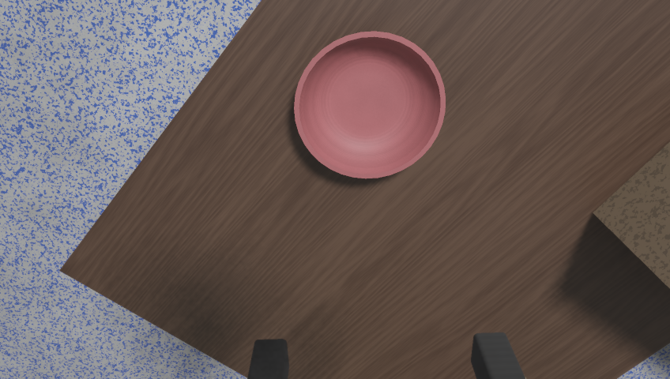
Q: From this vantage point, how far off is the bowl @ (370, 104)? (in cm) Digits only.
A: 30.4
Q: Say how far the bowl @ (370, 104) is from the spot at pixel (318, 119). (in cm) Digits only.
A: 3.3
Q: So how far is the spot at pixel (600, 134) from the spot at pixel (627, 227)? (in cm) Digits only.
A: 6.2
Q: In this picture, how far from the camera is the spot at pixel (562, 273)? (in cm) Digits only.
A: 36.8
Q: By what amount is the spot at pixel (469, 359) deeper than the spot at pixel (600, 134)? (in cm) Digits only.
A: 8.4
